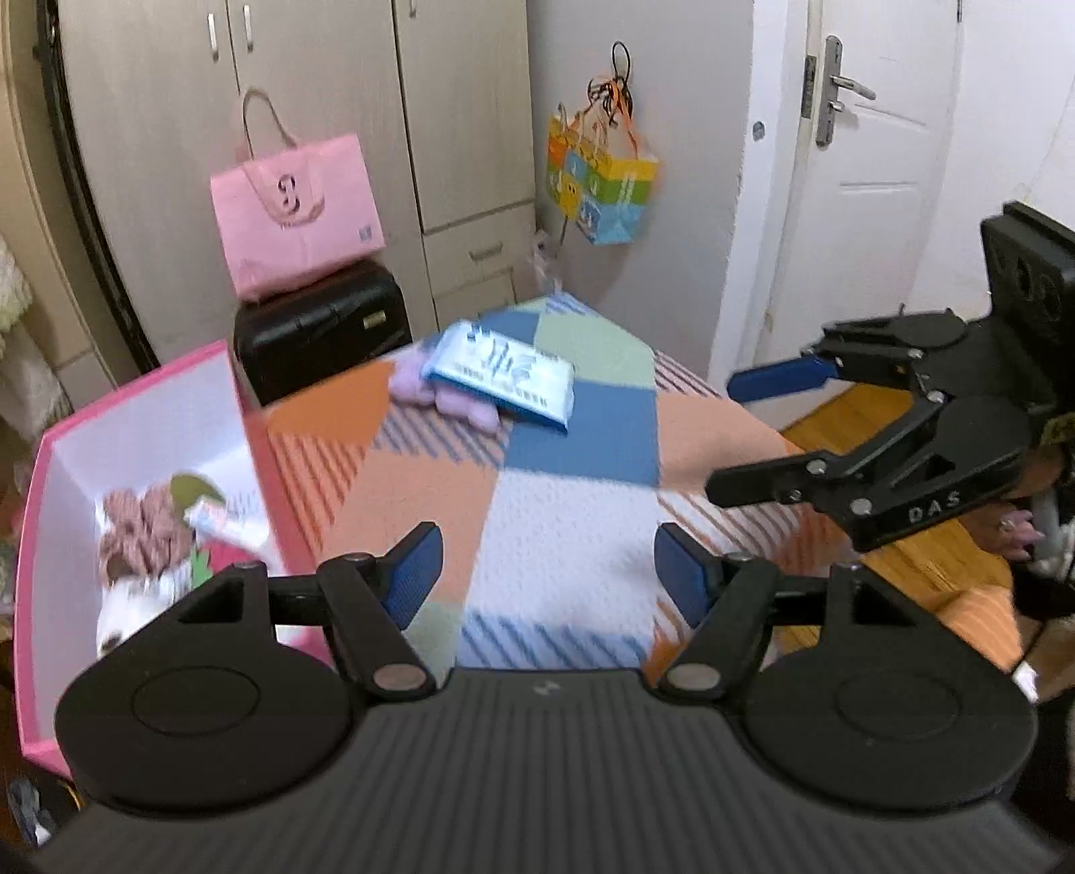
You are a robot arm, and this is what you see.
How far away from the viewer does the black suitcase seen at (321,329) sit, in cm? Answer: 88.0 centimetres
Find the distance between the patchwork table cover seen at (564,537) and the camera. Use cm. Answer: 34.4 centimetres
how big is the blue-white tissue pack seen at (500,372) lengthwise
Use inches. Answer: 5.0 inches
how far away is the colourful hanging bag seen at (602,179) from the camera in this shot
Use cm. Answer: 88.0 centimetres
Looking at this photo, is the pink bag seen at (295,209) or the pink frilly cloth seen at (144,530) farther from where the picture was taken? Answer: The pink bag
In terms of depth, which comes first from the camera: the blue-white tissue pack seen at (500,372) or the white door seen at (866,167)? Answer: The blue-white tissue pack
